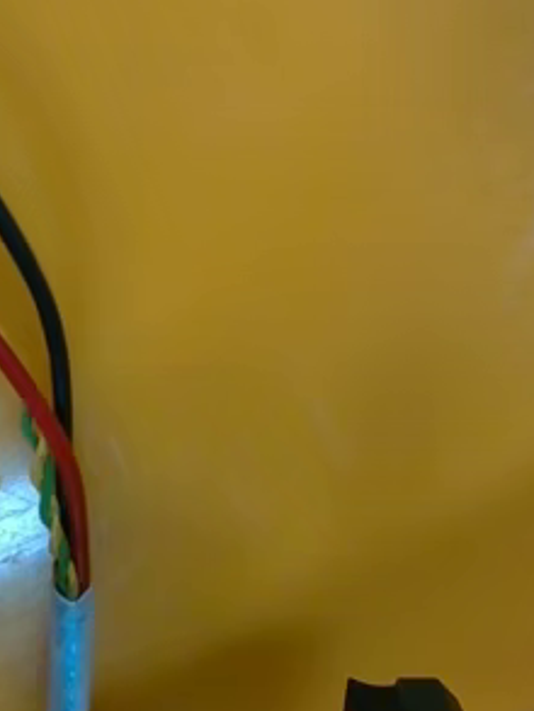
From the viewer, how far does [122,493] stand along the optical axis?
0.342 ft

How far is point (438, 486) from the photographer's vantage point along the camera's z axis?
0.113 metres

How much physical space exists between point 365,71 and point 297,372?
3.2 centimetres

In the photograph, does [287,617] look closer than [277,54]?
No

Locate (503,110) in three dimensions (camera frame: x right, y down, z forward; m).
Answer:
(0.022, -0.023, 0.089)

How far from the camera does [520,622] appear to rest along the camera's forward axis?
0.128m

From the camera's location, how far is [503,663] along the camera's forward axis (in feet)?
0.431

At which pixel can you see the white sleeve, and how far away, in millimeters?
(66, 666), 112 millimeters

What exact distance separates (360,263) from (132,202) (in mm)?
23

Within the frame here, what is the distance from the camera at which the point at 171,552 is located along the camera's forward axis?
11.0cm

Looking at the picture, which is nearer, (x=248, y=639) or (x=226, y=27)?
(x=226, y=27)

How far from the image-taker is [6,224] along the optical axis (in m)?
0.083

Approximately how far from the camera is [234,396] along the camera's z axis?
101mm

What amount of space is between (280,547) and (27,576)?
29 mm

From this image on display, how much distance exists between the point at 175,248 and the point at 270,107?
0.052ft

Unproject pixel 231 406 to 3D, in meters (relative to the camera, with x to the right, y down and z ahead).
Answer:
(-0.004, 0.005, 0.101)

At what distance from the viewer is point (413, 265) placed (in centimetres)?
9.6

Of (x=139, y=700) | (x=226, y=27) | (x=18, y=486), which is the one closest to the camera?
(x=226, y=27)
